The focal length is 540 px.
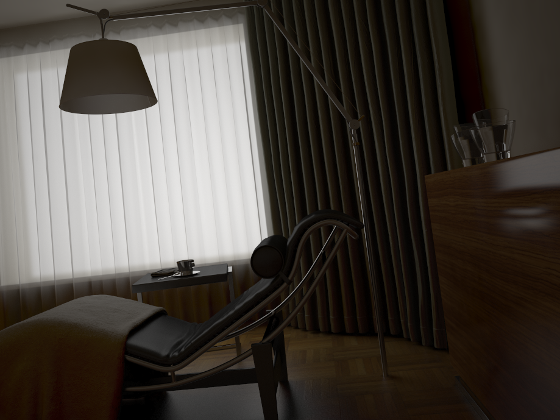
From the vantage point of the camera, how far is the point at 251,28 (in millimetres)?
3752

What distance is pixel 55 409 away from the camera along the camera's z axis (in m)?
2.08

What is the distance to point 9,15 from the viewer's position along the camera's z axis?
3.86 m

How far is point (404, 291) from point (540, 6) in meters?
1.68

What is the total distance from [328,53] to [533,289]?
7.57ft

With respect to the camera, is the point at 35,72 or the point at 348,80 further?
the point at 35,72

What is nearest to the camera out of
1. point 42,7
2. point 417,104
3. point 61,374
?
point 61,374

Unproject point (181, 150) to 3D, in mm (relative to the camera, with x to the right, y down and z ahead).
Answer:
(-727, -440, 3929)

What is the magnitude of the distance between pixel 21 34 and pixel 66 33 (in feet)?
1.21

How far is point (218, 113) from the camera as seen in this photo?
389 cm

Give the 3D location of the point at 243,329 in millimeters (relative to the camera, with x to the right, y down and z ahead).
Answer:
(-177, 574, 2660)

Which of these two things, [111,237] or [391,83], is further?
[111,237]

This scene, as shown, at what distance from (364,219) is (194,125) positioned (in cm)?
185

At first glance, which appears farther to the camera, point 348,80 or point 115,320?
point 348,80

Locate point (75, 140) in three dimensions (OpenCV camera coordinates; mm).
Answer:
(-1541, -522, 3993)

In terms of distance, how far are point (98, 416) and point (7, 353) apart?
438mm

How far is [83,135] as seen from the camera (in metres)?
3.98

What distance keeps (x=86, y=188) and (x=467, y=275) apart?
117 inches

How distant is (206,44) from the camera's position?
3938 millimetres

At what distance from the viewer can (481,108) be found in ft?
9.18

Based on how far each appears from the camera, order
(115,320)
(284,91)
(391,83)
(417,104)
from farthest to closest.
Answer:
(284,91) > (391,83) > (417,104) > (115,320)

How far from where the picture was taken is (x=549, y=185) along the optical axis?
1126 millimetres

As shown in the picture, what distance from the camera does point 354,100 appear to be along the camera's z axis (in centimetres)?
324
